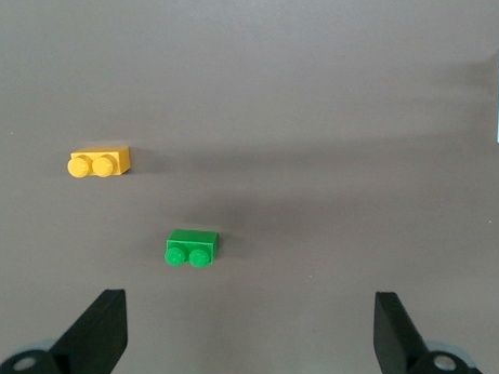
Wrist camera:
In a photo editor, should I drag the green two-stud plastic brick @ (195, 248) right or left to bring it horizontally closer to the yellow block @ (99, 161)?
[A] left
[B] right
A
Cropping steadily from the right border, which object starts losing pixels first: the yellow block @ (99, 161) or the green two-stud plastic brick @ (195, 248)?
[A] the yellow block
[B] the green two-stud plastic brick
B
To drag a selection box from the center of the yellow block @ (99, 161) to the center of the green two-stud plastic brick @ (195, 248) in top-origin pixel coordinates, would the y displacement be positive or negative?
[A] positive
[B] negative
A
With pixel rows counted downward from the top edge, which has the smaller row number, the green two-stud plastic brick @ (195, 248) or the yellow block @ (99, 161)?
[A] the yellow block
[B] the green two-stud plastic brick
A
